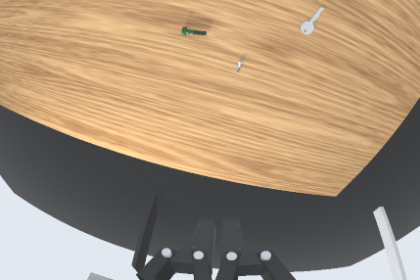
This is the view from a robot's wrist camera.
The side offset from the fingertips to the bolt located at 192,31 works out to 6cm left.
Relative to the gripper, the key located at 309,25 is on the right.
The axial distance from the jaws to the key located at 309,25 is 25cm.
